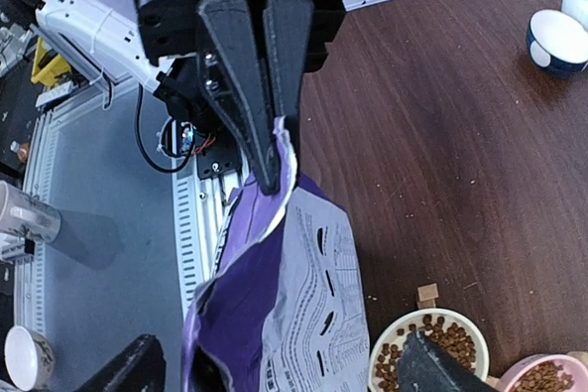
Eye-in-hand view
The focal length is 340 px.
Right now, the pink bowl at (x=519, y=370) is 33 cm from the gripper tips.
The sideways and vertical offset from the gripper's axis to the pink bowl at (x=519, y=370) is 25 cm to the right and 20 cm down.
